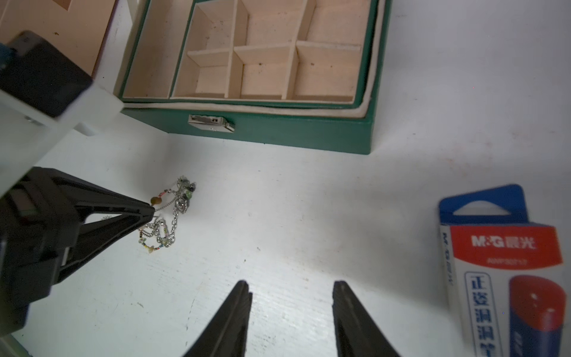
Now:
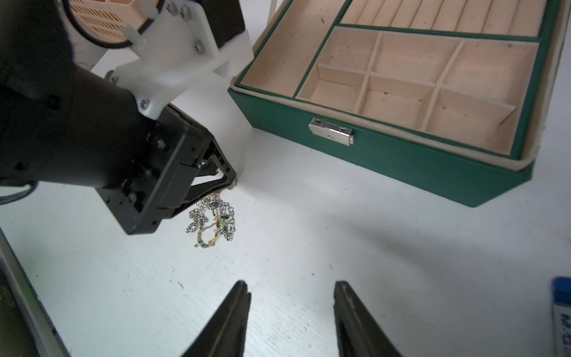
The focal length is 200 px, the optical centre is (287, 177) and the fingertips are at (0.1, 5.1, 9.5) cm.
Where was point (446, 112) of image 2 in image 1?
[315, 68]
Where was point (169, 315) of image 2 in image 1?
[137, 333]
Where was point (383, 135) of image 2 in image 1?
[249, 115]
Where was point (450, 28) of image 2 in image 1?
out of view
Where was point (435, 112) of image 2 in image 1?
[304, 71]
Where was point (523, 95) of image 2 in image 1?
[364, 33]
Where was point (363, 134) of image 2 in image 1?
[236, 118]
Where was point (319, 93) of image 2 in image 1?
[202, 83]
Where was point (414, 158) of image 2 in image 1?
[288, 127]
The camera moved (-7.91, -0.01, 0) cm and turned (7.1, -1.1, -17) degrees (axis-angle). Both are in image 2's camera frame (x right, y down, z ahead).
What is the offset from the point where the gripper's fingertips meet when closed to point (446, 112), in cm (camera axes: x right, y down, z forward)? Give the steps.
Match in image 1: (315, 68)
Lens distortion: small
Corrected for the turn = (315, 68) rotated by (-7.1, 1.1, 17) degrees = (343, 110)
Parallax in x = 343 − 446 = -103 px
Pixels from centre = 343 − 287 = 56 px
Depth = (focal length × move right − pixels from centre × move ahead) / parallax = (200 × (-7.91) − 56 × 0) / (-103) = (-1582 − 0) / (-103) = -1582 / (-103) = 15.4 cm
Right of the camera ≈ 12.3 cm
Down from the camera ≈ -4.6 cm
From the fingertips = (right, down, depth) − fingertips = (12.3, -4.6, 15.4) − (0.1, 5.1, 9.5) = (12.2, -9.7, 5.9) cm
Between the fingers? no
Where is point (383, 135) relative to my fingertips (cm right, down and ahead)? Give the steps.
Match in image 1: (249, 115)
Lens distortion: small
Corrected for the turn = (249, 115) rotated by (-7.1, 1.1, 17) degrees = (270, 134)
Parallax in x = 270 − 383 = -113 px
Pixels from centre = 270 − 287 = -17 px
Depth = (focal length × move right − pixels from centre × move ahead) / parallax = (200 × (-7.91) − (-17) × 0) / (-113) = (-1582 − 0) / (-113) = -1582 / (-113) = 14.0 cm
Right of the camera ≈ 6.7 cm
Down from the camera ≈ -2.7 cm
From the fingertips = (right, down, depth) − fingertips = (6.7, -2.7, 14.0) − (0.1, 5.1, 9.5) = (6.6, -7.8, 4.5) cm
Between the fingers? no
